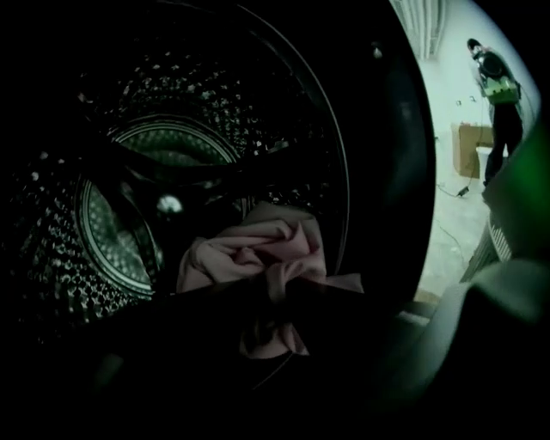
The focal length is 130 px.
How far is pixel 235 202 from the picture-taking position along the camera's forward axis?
0.448m

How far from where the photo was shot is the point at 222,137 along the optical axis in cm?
35.3

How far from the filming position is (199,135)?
0.353 m

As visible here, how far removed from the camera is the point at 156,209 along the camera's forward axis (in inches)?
11.53

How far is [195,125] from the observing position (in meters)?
0.321

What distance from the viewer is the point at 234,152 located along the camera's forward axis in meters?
0.393

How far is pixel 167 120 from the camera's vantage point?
0.270 m

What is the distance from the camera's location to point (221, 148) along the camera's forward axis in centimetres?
40.2
